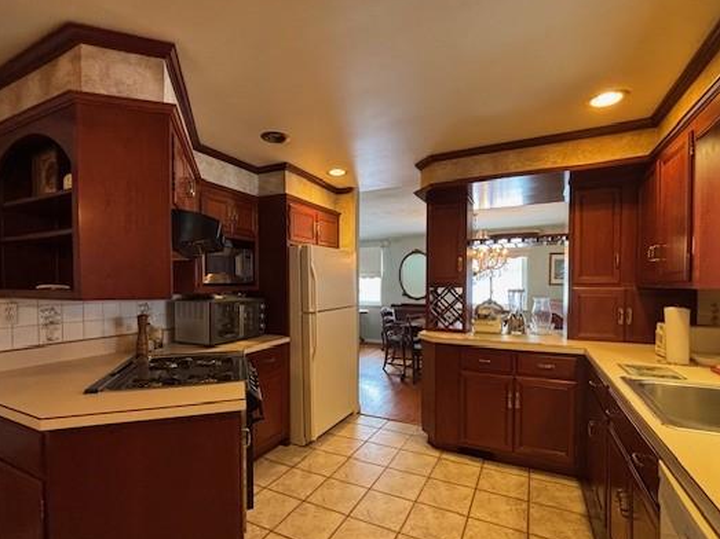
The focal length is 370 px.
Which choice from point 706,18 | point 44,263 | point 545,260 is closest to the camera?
point 706,18

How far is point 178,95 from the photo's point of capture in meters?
1.87

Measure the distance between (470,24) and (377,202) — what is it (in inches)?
133

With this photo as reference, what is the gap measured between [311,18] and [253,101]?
72 cm

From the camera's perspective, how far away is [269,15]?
1424mm

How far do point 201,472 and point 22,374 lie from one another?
1.10 m

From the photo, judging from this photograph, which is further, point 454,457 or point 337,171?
point 337,171

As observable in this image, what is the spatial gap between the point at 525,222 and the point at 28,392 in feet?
22.2

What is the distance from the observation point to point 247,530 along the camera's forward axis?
191 centimetres

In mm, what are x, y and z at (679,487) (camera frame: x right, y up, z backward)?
(798, -550, -936)

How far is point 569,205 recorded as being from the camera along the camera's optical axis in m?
2.77

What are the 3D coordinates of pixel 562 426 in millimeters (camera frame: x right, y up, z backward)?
(1326, -1045, -2453)

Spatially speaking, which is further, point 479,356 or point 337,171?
point 337,171

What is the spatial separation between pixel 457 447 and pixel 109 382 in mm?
2367

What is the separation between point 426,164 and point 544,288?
513 centimetres

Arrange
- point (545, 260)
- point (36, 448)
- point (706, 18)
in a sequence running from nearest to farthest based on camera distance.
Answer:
point (36, 448), point (706, 18), point (545, 260)

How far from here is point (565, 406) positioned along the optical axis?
2448mm

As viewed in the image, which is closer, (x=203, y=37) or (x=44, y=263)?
(x=203, y=37)

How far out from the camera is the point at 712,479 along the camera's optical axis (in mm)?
864

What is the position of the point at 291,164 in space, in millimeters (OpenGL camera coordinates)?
(-570, 847, -3082)

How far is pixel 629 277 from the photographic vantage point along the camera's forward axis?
8.46 ft

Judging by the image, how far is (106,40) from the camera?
1493mm

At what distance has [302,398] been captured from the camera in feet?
9.65
